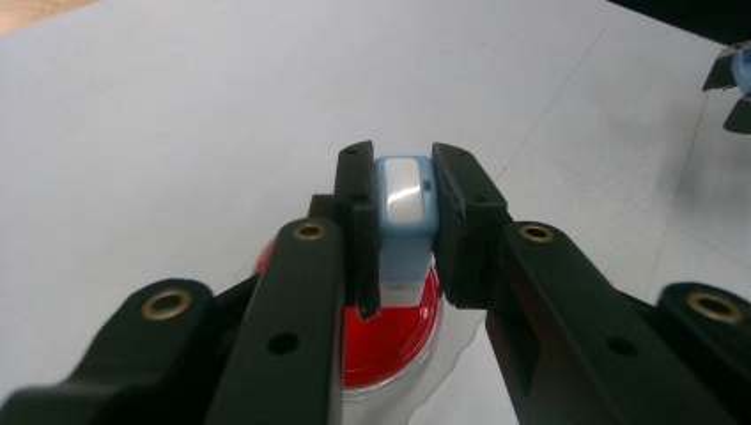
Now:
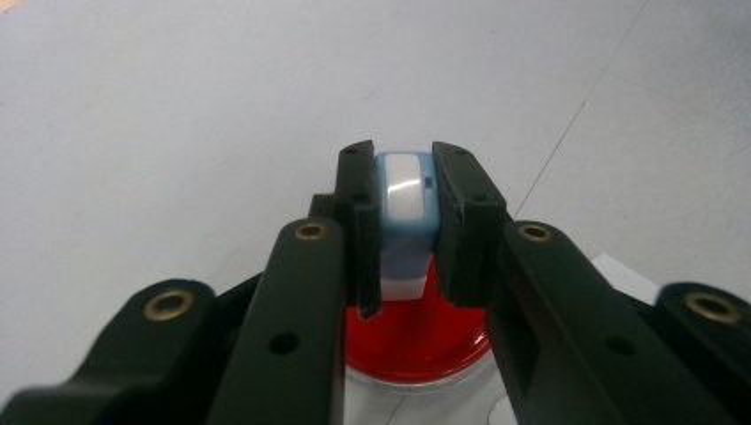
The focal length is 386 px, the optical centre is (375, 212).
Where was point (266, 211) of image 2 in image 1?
[231, 237]
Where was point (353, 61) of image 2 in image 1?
[319, 115]
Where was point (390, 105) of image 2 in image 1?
hidden
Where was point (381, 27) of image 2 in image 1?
[346, 90]
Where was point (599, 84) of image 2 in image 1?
[518, 155]
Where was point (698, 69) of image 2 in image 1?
[593, 151]
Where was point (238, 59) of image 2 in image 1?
[217, 103]
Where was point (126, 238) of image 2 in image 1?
[99, 251]
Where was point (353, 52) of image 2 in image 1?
[319, 108]
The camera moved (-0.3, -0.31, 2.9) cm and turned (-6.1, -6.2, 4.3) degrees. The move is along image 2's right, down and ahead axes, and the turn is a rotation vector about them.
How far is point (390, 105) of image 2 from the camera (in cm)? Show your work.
Match in image 1: hidden, so can't triangulate
Estimated depth ≈ 18.1 cm
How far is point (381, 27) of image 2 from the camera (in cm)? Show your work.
Match in image 1: (346, 90)
Lens distortion: small
With the camera's turn undone = (346, 90) rotated by (6.1, 6.2, -4.3) degrees = (377, 45)
Parallax in y = 45 - 27 = 18 px
Pixels from centre = 45 - 212 = -167 px
Depth = (focal length × move down - pixels from centre × move ahead) / parallax = (386 × (-0.31) - (-167) × 2.9) / 18 = (-119.66 - (-484.3)) / 18 = 364.64 / 18 = 20.3 cm
